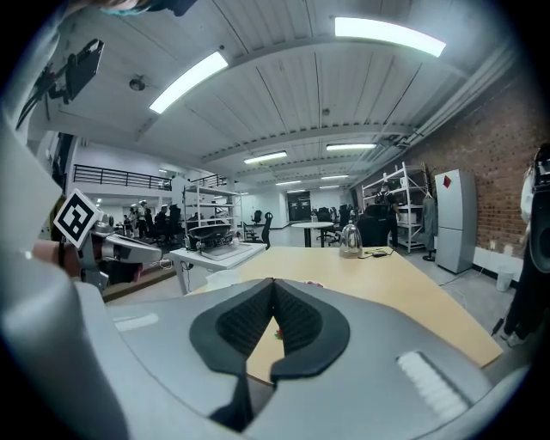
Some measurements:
what depth is pixel (178, 144) at
A. 1306 millimetres
B. 687 millimetres
C. 2481 millimetres
D. 362 millimetres
C
From the camera's point of view, how much farther is pixel (235, 251) than pixel (391, 269)?
A. 224 millimetres
B. 103 millimetres
C. 488 millimetres
D. 47 millimetres
C
Which has the lower depth value, pixel (257, 249) or pixel (158, 265)?
A. pixel (257, 249)
B. pixel (158, 265)
A
If you measured straight from pixel (178, 144) to pixel (235, 251) with a ruler, what would you get?
A. 1981 millimetres
B. 3223 millimetres
B
